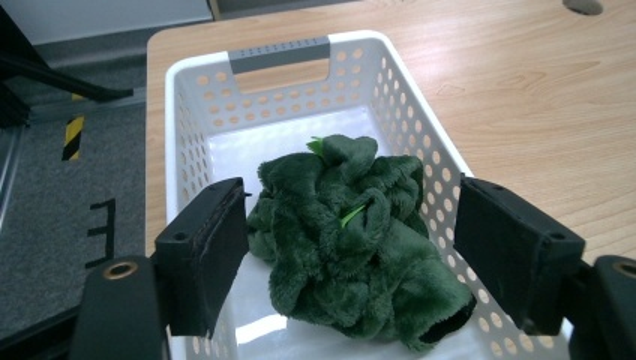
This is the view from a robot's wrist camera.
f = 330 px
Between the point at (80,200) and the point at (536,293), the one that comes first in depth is the point at (536,293).
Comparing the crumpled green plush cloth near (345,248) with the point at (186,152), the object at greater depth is the point at (186,152).
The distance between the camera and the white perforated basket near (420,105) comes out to 21.8 centimeters.
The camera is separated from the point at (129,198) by 94.8 centimeters.
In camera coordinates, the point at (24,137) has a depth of 107.1 centimeters.
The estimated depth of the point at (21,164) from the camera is 101.5 centimeters.
